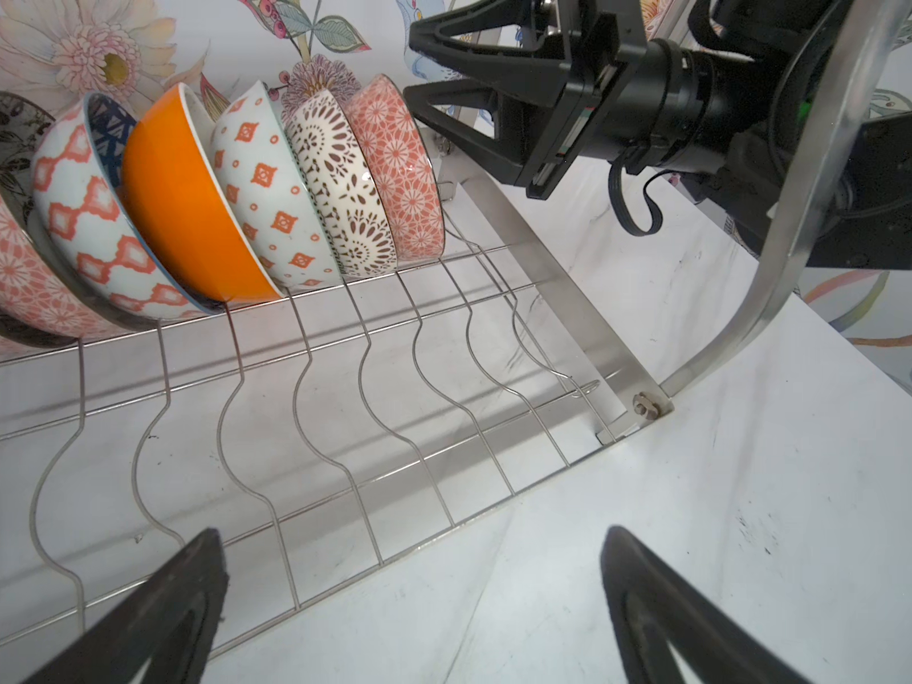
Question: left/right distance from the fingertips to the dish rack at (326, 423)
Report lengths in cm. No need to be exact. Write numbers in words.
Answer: Six centimetres to the left.

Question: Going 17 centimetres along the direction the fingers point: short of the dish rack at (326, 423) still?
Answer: Nope.

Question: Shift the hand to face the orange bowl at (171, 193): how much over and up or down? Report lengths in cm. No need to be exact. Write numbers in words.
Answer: Eleven centimetres to the left, six centimetres up.

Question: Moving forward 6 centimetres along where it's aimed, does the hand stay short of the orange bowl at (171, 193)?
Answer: Yep.

